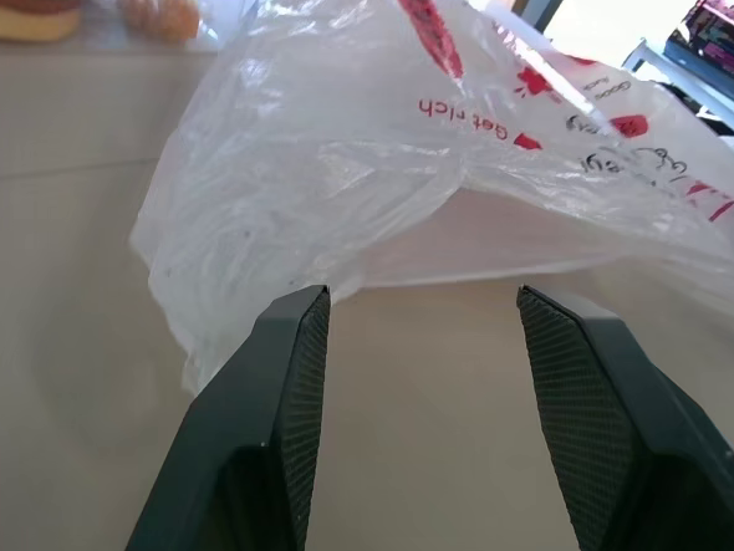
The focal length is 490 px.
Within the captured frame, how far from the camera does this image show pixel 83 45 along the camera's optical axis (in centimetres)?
28.1

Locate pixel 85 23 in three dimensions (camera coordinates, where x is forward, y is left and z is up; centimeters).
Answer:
(29.4, 17.1, 15.3)

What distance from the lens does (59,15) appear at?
26.8 cm

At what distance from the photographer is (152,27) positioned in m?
0.317

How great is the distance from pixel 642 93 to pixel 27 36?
0.362 m

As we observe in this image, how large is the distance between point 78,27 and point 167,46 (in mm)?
49

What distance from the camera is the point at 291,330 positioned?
75mm

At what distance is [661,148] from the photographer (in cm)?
28.4

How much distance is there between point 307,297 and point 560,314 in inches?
1.72

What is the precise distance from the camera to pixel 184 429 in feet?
0.202

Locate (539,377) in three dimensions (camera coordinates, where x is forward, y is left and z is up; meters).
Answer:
(0.094, -0.033, -0.020)

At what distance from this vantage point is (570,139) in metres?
0.215

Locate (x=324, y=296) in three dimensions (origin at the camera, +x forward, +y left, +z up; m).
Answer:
(0.097, 0.008, -0.004)

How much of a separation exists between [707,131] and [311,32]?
0.835 feet

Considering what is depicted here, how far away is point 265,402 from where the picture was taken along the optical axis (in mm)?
63

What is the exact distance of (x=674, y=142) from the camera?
286 millimetres
